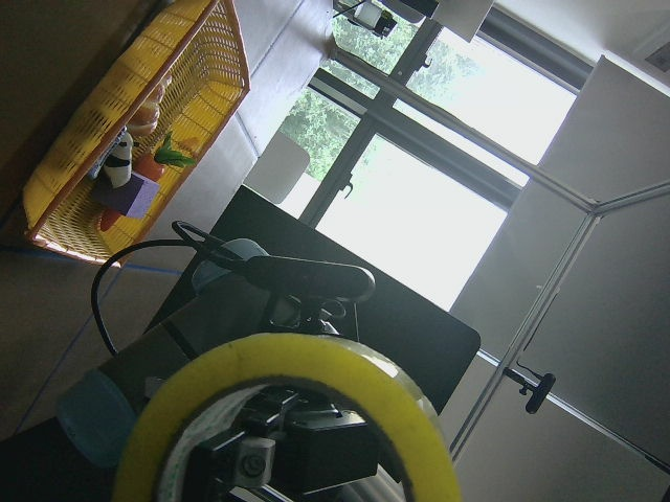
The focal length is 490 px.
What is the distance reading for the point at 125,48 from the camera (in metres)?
0.610

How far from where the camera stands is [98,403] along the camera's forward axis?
0.365 metres

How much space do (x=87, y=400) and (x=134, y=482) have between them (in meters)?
0.218

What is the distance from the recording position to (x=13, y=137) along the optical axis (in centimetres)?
52.4

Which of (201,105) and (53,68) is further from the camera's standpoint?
(201,105)

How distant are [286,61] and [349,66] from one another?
323 mm

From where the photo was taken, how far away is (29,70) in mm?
494

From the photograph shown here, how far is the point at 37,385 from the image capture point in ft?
3.031

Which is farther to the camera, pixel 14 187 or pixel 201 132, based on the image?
pixel 201 132

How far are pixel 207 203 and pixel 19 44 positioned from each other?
2.550 feet

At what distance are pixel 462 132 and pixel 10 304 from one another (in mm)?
1177

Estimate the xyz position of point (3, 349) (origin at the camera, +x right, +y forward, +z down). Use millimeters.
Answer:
(-506, 738, 146)

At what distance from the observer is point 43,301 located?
76.8 centimetres

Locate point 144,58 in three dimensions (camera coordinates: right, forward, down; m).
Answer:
(-0.234, 0.597, -0.241)

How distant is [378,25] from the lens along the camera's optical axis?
144.1cm

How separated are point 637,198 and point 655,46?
164.0 centimetres

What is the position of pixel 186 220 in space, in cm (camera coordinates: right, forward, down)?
(-35.7, 116.9, -8.1)

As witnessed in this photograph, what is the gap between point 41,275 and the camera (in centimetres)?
72.1

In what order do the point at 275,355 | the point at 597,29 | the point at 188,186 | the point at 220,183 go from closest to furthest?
the point at 275,355 → the point at 188,186 → the point at 220,183 → the point at 597,29

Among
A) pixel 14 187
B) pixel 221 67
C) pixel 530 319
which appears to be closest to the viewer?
pixel 14 187

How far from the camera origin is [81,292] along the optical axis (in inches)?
34.43

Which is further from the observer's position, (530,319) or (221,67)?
(530,319)

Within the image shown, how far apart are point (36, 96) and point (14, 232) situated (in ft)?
0.615
